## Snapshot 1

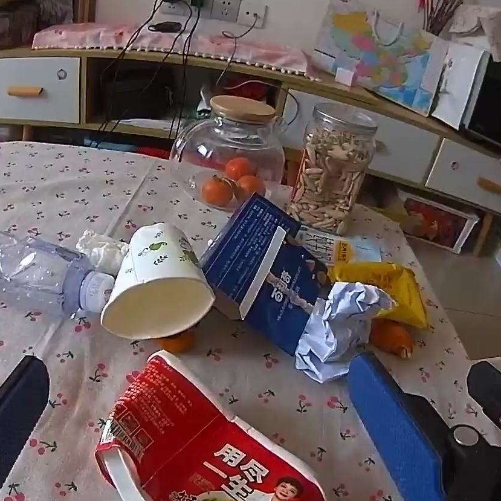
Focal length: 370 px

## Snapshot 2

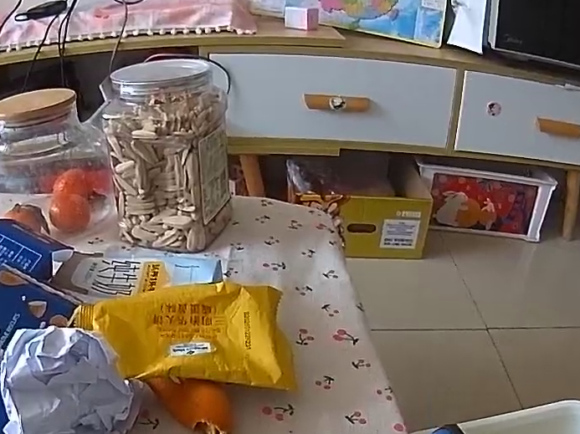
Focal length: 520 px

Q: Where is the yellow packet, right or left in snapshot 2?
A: Left
